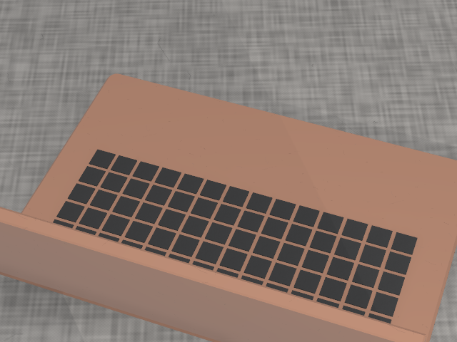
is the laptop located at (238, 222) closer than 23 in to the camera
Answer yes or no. no
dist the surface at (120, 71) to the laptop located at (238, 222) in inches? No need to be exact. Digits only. 8
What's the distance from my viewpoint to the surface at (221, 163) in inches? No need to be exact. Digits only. 32
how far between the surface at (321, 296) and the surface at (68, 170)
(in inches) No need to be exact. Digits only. 9
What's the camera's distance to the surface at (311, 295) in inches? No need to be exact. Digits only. 29
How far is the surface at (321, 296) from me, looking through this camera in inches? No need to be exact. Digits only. 29
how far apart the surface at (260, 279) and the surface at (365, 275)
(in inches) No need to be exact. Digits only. 3
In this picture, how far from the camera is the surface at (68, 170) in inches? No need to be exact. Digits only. 32
